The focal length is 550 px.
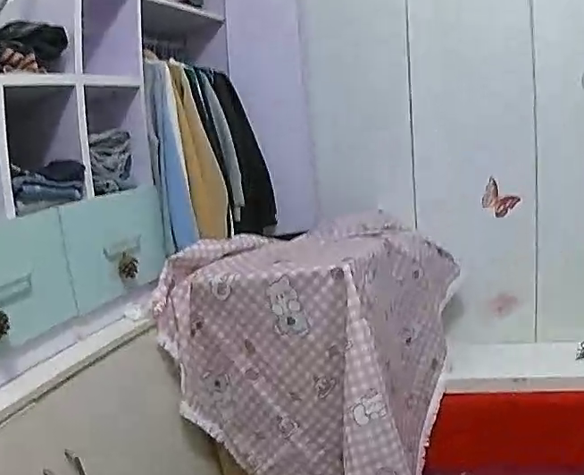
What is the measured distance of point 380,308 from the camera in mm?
1226

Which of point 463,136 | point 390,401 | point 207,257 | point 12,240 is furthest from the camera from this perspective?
point 463,136

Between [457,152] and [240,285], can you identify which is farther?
[457,152]

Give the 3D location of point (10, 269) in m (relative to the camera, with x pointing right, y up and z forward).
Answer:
(-0.552, -0.029, 0.977)

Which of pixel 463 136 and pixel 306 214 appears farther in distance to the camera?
pixel 306 214

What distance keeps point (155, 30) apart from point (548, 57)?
123.3 centimetres

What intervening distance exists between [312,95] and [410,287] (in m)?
0.78

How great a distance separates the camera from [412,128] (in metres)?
1.75

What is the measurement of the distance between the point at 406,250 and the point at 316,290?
1.330 ft

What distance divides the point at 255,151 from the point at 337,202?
0.34m

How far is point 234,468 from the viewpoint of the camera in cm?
133.1

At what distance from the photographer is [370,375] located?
1.09 metres

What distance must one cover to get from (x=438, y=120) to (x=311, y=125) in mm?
423

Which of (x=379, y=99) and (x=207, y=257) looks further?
(x=379, y=99)

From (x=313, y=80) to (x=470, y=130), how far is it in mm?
546

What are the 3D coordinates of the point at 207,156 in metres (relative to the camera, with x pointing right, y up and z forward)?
(-0.238, 0.227, 1.520)

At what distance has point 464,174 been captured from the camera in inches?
67.28

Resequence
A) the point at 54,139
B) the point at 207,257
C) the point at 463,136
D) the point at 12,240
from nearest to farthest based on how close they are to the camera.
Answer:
the point at 12,240
the point at 54,139
the point at 207,257
the point at 463,136

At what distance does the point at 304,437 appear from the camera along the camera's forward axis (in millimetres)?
1191

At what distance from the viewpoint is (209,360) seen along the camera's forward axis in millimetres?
1281

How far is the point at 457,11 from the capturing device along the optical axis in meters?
1.64

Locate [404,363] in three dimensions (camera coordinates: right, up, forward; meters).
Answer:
(0.291, -0.325, 1.380)

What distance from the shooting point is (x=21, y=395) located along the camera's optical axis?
34.14 inches
